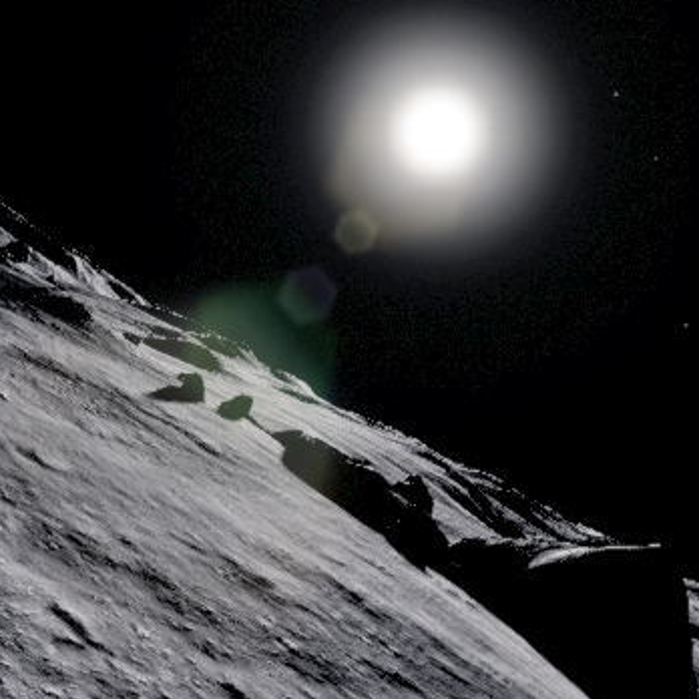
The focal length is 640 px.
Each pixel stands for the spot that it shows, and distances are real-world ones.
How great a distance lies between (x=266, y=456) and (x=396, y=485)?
29.8m

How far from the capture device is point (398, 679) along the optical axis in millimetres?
12806

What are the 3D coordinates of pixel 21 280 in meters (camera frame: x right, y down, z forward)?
(-22.49, -4.90, 43.18)

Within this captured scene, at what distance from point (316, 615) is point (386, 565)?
889 centimetres

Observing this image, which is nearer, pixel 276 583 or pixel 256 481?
pixel 276 583

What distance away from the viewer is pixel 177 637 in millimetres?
9795

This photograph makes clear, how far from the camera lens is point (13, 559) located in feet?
30.9

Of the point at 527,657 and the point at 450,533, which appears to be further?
the point at 450,533

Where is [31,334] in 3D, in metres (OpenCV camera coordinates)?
(-15.49, -0.88, 31.06)

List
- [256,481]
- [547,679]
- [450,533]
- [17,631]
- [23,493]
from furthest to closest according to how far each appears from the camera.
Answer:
[450,533], [256,481], [547,679], [23,493], [17,631]

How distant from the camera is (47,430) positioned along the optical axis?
16918 millimetres

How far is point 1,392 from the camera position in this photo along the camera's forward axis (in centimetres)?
1834

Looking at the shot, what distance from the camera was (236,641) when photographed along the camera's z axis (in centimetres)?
1067

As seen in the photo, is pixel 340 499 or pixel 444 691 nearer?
pixel 444 691

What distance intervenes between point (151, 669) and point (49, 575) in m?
2.16

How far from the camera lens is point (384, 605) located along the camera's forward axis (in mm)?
17305

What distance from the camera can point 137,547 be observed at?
12369 millimetres

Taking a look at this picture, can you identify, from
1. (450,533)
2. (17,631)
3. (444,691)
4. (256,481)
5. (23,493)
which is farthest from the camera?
(450,533)

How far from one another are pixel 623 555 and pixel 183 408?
69.5 ft

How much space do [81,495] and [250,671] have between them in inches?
222

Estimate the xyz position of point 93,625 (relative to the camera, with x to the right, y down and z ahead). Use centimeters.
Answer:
(-334, 351, 888)

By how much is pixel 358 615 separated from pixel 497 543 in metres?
20.5

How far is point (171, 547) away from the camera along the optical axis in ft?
43.6
